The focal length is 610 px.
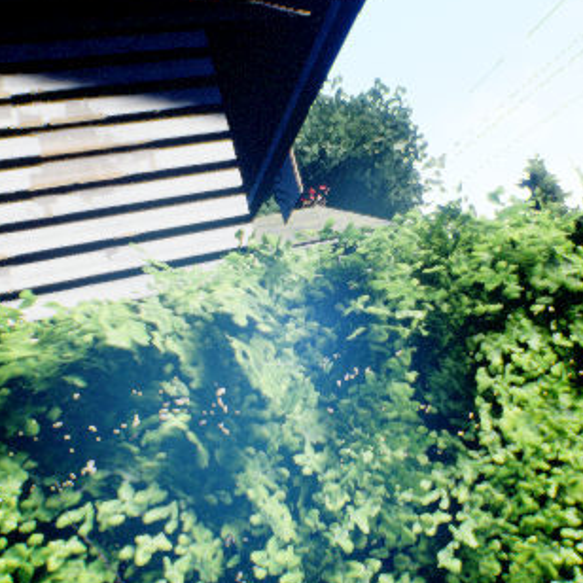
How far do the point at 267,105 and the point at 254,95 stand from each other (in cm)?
32

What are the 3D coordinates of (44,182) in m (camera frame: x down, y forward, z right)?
(-0.78, 4.39, -1.72)

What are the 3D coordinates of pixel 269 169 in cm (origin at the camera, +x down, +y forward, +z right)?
(-170, 827, -27)

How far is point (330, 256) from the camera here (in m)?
2.83

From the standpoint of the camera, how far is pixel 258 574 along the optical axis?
2.37 meters

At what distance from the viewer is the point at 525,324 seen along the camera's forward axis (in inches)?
118

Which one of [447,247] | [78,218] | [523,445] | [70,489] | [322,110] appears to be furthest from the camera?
[322,110]

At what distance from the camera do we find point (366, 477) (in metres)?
2.77

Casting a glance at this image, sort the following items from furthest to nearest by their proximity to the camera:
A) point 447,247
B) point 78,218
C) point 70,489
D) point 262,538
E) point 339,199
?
1. point 339,199
2. point 78,218
3. point 262,538
4. point 447,247
5. point 70,489

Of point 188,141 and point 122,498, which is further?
point 188,141

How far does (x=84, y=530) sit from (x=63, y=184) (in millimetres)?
2688

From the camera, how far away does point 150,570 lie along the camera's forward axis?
2.61 meters

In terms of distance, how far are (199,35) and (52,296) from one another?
232cm

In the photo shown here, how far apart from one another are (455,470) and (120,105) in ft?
11.5

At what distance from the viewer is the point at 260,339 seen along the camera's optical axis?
2.75 m

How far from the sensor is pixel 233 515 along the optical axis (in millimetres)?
2707

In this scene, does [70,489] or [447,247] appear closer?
[70,489]

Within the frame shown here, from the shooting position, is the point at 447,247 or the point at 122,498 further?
the point at 447,247

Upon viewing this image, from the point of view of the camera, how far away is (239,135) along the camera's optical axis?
23.6ft

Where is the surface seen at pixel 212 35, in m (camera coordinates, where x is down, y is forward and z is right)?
(-2.14, 4.97, -0.63)

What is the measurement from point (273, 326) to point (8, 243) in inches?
95.7

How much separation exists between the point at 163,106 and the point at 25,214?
1.27 metres

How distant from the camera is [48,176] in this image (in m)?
4.40
